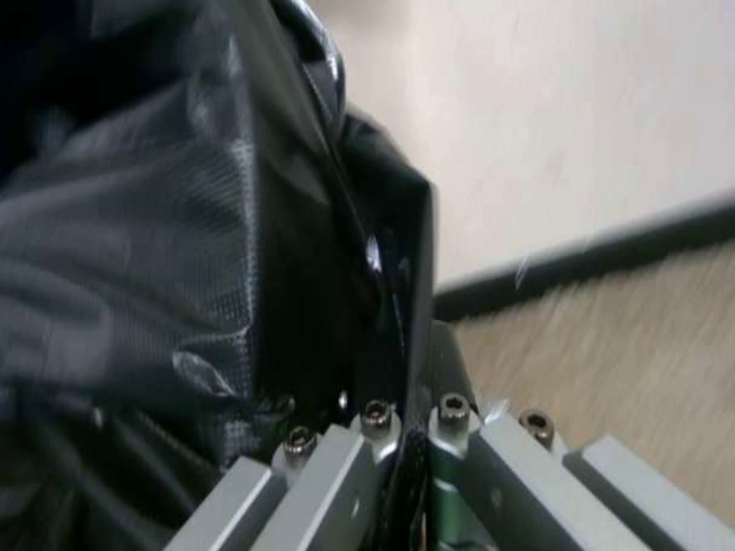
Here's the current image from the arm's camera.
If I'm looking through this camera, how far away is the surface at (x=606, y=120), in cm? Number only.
39.1

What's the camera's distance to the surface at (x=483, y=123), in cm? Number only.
40.1

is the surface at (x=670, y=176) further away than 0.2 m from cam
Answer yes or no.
Yes.

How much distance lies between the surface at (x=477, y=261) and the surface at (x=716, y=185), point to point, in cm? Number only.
26.1

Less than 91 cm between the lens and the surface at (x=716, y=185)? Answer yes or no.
Yes.

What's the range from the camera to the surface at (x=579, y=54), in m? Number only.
0.357

